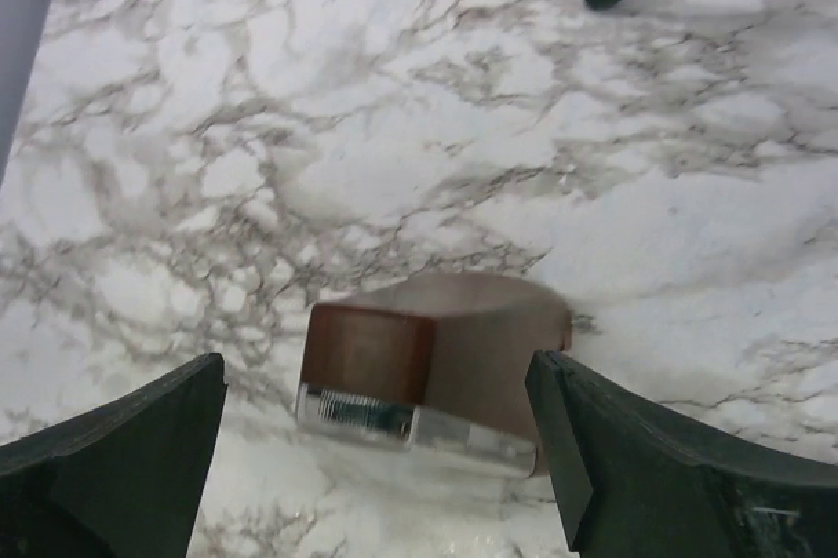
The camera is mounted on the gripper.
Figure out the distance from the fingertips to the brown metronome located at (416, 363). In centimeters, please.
1.2 centimeters.
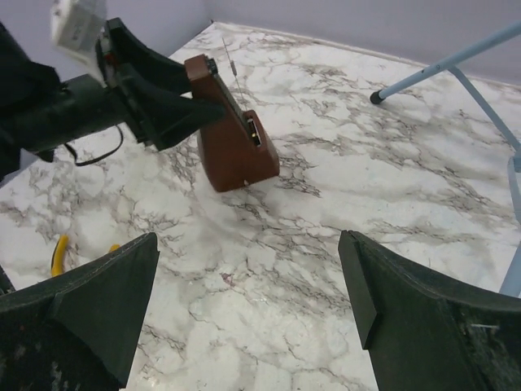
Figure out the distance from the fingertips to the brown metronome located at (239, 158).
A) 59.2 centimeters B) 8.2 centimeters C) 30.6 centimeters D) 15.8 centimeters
C)
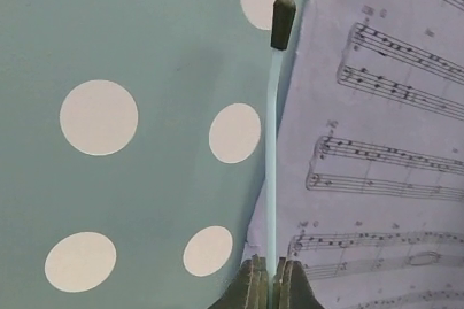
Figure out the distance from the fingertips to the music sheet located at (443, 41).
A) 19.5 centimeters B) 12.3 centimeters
B)
